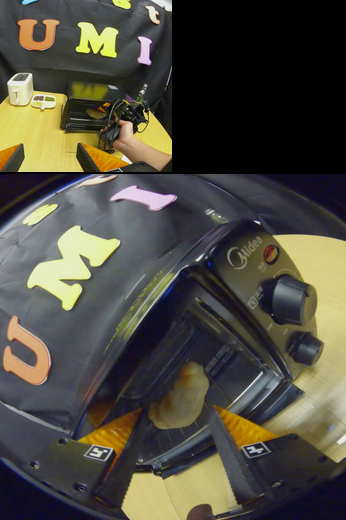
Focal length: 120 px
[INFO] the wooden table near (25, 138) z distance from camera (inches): 14.3
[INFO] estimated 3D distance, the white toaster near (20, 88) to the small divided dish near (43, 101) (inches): 6.5
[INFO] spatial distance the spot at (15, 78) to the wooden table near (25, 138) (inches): 14.8
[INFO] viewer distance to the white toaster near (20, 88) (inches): 19.9
